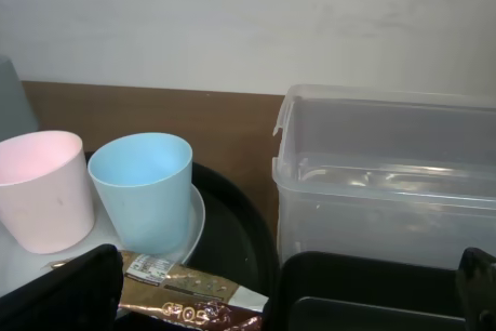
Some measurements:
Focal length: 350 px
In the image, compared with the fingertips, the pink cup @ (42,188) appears higher.
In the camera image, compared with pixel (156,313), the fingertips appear higher.
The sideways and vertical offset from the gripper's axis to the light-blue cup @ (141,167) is 12.9 centimeters to the left and 8.1 centimeters down.
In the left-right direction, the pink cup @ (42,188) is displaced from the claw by 17.7 centimeters to the left.
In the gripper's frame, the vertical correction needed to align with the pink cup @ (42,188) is 6.8 centimeters down.
